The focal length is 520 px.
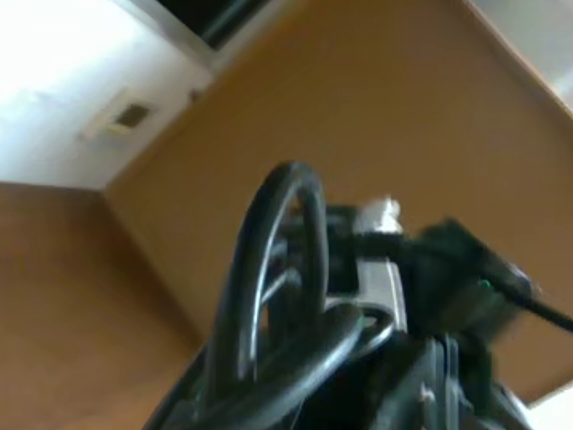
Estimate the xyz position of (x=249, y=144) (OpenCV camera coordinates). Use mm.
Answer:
(-79, -144, 1082)

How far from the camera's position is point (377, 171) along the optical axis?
3.322 ft

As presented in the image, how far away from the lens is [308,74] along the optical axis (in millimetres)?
1056

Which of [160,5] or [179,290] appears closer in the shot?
[160,5]

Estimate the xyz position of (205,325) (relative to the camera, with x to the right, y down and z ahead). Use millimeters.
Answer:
(-177, 238, 1096)

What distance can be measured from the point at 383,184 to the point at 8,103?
0.658m

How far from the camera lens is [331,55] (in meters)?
1.046

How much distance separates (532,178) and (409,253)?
70.7cm

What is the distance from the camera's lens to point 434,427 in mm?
242

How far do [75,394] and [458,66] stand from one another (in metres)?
0.838

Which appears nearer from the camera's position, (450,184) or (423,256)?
(423,256)

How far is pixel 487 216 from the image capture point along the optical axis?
3.148ft

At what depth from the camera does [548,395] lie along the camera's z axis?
3.018 feet

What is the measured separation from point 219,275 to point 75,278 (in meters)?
0.326

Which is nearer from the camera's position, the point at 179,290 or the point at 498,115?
the point at 498,115

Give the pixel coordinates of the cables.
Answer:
(265, 323)

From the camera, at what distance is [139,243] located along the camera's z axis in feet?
3.733

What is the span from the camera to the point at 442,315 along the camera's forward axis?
0.316 m
